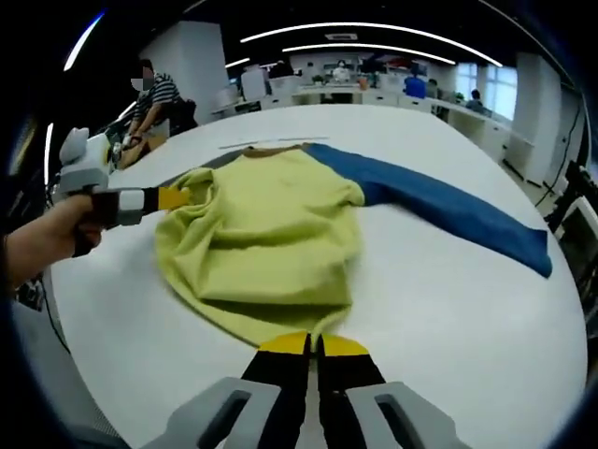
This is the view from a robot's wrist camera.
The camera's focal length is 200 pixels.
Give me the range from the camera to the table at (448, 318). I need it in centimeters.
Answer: approximately 11.1 cm
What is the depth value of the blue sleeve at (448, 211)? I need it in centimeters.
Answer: approximately 17.7 cm
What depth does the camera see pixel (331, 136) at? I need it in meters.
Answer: approximately 0.397 m
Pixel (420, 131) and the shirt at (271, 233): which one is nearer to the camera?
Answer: the shirt at (271, 233)
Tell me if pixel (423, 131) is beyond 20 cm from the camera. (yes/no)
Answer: yes
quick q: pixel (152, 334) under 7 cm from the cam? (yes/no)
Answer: no
